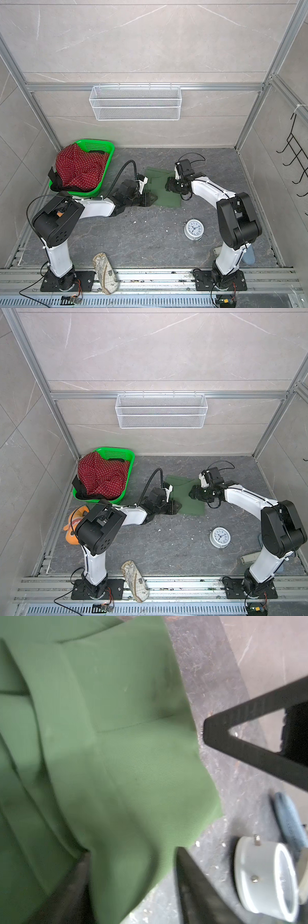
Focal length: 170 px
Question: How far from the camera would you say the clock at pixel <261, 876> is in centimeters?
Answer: Around 22.6 centimeters

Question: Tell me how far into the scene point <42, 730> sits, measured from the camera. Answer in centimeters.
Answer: Around 9.7 centimeters

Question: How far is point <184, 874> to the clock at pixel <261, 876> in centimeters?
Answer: Around 19.3 centimeters

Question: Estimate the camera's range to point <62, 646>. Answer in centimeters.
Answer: Around 11.8 centimeters

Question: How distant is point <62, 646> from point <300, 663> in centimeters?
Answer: Around 57.9 centimeters

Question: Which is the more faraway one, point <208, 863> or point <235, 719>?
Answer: Point <208, 863>

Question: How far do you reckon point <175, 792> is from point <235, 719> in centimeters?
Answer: Around 7.3 centimeters

